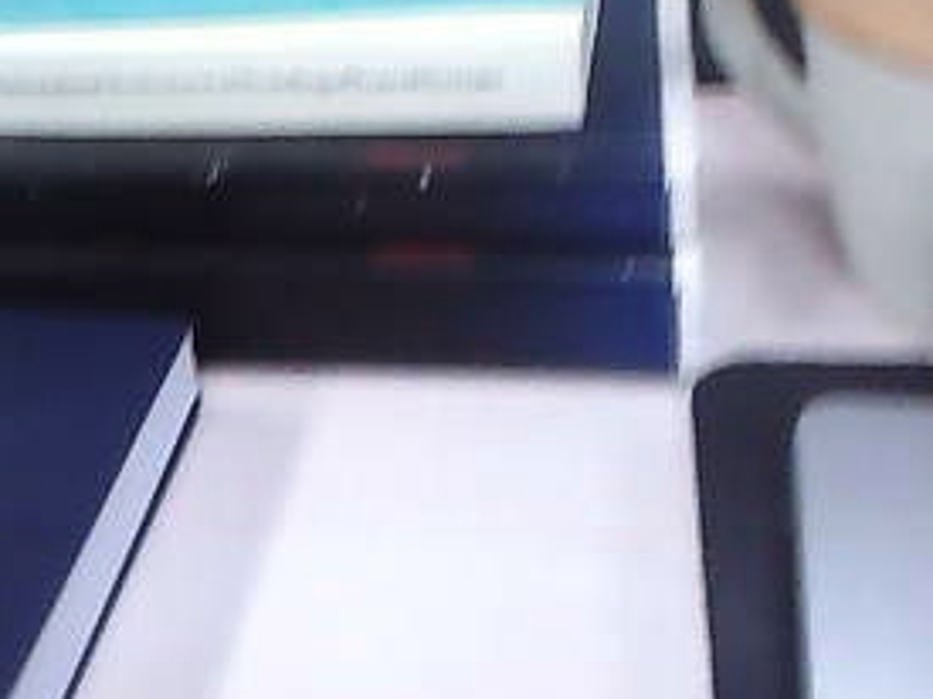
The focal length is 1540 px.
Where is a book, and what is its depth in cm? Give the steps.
Pixel: (435, 69)
Edges: (99, 29), (103, 131)
Span in pixels = sqrt((103 - 99)^2 + (131 - 29)^2) = 102 px
Actual span: about 2.5 cm
Depth = focal length * actual span / span in pixels = 1540 * 2.5 / 102 = 37.7 cm
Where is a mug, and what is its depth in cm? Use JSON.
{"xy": [924, 154], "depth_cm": 31.6}
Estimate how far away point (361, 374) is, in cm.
36.1
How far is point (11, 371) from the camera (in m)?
0.34
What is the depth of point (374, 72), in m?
0.36
